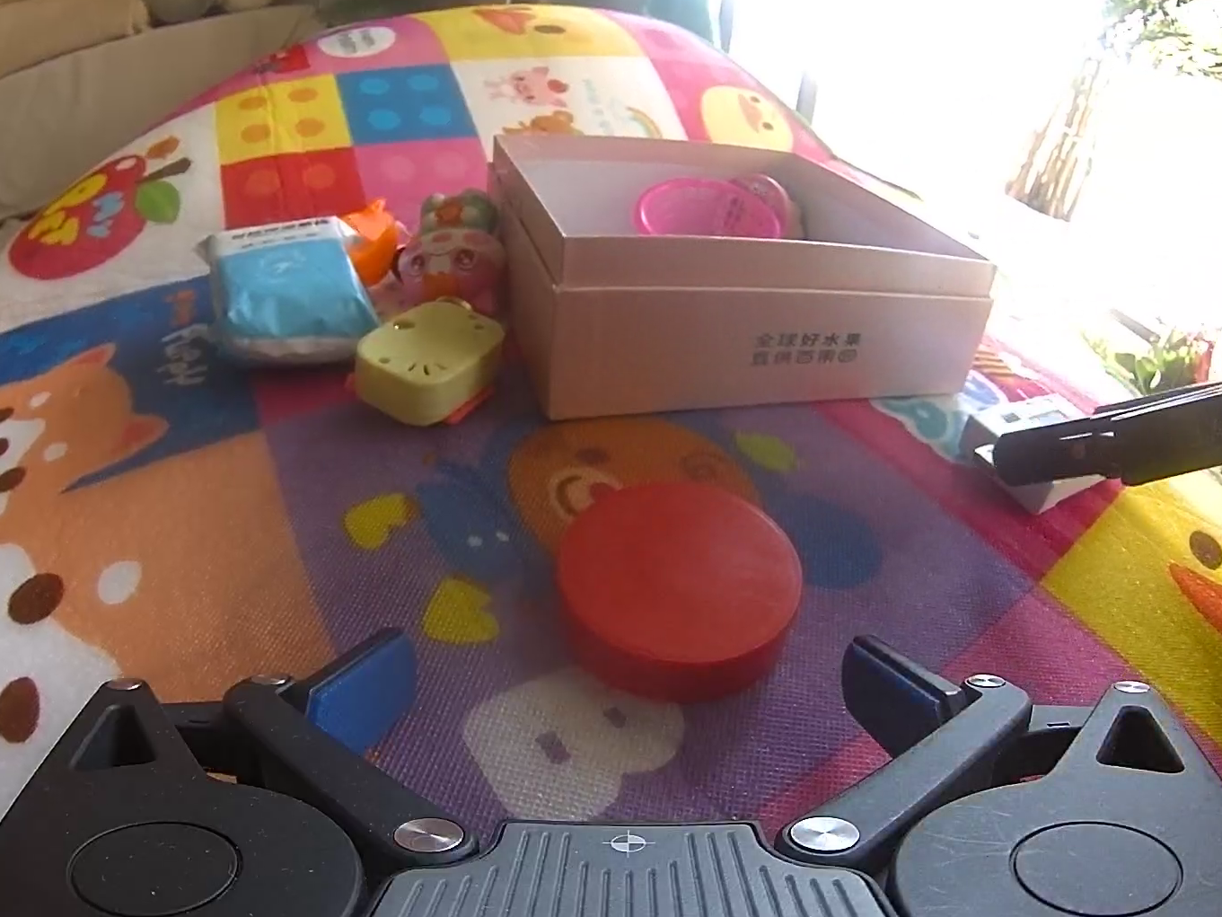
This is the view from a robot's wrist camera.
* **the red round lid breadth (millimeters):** 60
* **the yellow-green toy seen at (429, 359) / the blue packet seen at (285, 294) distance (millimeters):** 74
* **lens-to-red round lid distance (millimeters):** 161
